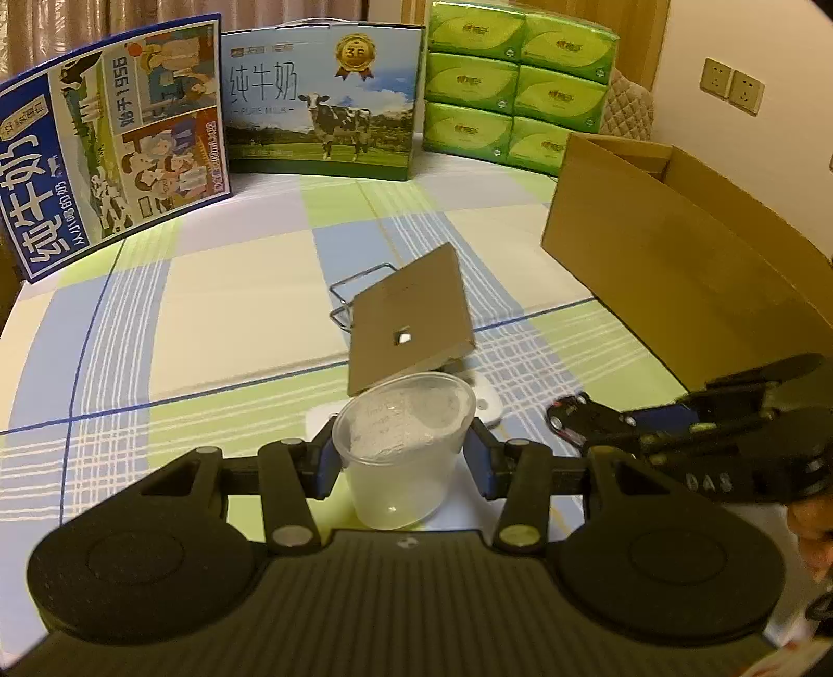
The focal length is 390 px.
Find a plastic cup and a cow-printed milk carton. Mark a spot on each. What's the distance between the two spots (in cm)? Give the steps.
Plastic cup: pixel (397, 438), depth ≈ 14.5 cm
Cow-printed milk carton: pixel (316, 95), depth ≈ 38.4 cm
Offset in the image plane ≈ 33.0 cm
Depth offset = 38.4 - 14.5 = 23.9 cm
Distance = √(offset in the image plane² + depth offset²) = √(33.0² + 23.9²) = 40.7 cm
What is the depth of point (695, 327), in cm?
23.4
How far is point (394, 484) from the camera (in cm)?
12.7
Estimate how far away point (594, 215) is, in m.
0.302
